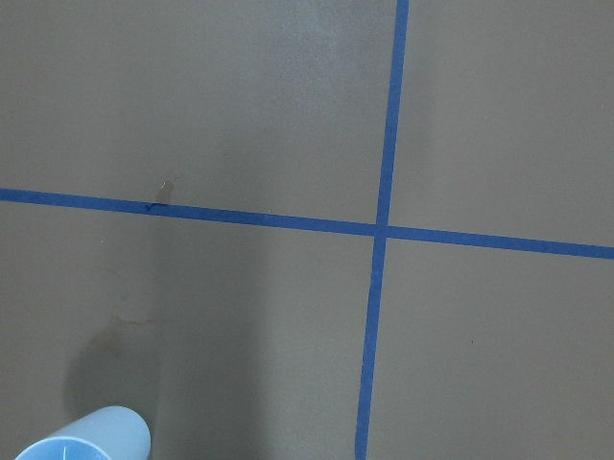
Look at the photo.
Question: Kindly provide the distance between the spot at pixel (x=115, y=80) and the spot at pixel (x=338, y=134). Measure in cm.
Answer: 18.8 cm

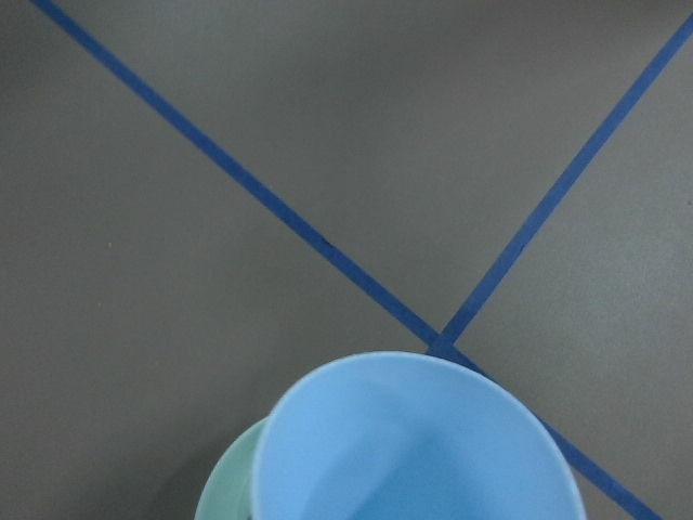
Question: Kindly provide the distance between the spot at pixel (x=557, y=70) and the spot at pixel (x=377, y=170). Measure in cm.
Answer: 17.0 cm

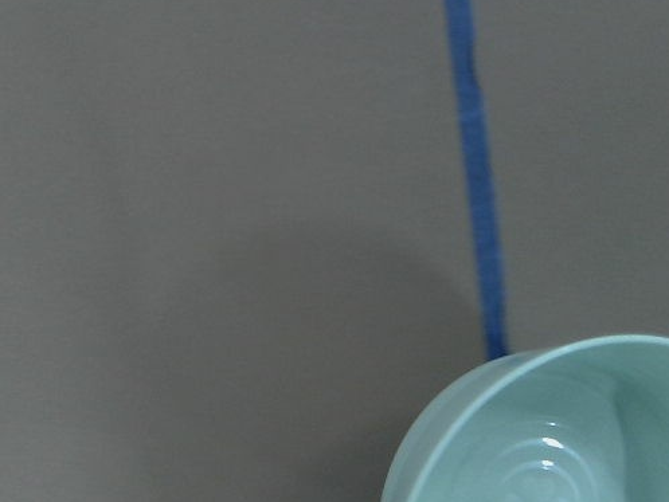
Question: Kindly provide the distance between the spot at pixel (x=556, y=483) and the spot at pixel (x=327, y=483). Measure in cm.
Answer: 8.1 cm

